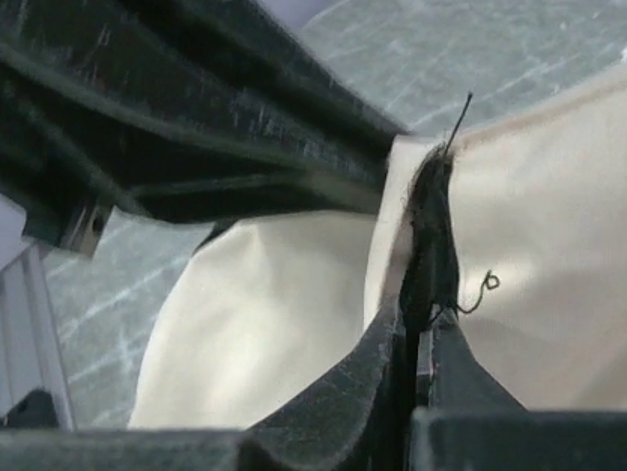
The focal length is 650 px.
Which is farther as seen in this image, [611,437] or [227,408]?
[227,408]

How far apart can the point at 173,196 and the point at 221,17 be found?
0.057 metres

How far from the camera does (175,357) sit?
268mm

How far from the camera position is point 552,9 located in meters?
0.443

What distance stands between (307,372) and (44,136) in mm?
116

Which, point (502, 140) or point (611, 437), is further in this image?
point (502, 140)

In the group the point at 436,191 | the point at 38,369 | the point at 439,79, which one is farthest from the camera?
the point at 38,369

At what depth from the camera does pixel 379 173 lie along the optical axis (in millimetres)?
177

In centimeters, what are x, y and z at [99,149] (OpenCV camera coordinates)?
(-4.9, -2.0, 16.7)

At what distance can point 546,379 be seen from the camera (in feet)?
0.512

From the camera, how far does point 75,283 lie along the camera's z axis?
1.975 ft

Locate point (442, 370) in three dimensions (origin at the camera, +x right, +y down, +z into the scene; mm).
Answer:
(20, 21, 100)

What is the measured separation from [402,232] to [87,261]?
499 mm

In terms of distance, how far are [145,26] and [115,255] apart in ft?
1.539

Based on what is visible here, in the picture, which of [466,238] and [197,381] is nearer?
[466,238]

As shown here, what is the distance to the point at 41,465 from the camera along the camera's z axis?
37 mm

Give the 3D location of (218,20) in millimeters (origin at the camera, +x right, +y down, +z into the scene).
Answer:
(-20, -48, 153)

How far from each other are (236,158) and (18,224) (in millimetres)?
548

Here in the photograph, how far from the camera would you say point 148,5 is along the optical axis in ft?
0.491

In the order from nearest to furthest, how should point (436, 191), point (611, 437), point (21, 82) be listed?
1. point (611, 437)
2. point (21, 82)
3. point (436, 191)

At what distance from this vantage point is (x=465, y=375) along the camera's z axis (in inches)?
3.85

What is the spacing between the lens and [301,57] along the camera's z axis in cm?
16.7

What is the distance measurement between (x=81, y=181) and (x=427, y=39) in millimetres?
384
